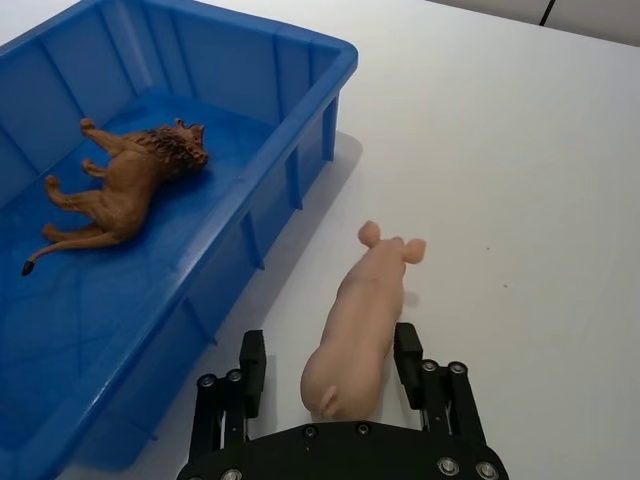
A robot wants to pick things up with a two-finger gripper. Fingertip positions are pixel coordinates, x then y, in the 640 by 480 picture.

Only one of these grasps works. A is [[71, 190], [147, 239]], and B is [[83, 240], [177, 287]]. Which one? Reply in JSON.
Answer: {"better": "A", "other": "finger_hits_object"}

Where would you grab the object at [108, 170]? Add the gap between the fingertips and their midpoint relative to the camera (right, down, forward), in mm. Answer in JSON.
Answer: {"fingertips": [[43, 198], [189, 198]], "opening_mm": 89, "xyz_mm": [-123, -25, 240]}

